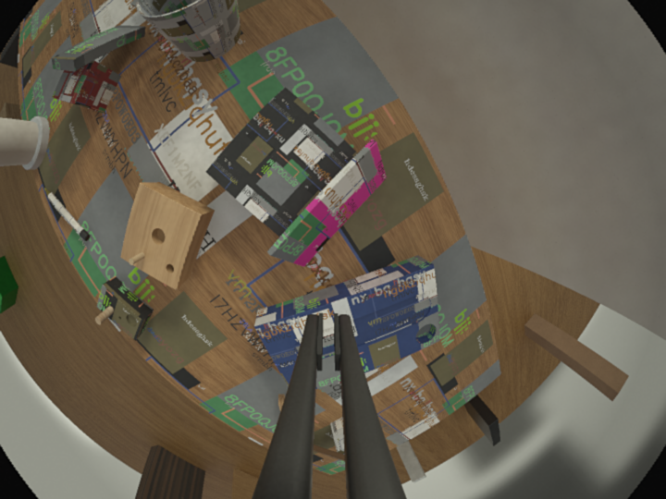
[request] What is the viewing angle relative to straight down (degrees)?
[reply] 18
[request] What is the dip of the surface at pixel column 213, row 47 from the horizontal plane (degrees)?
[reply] 86
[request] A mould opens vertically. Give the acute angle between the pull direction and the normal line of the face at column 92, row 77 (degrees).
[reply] 89
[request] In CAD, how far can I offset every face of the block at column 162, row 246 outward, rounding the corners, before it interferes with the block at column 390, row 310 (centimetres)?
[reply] 9.5
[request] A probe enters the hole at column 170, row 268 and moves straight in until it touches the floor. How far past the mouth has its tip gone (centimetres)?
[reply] 1.2
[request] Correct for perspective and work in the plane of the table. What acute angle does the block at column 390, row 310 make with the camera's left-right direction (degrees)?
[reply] 16
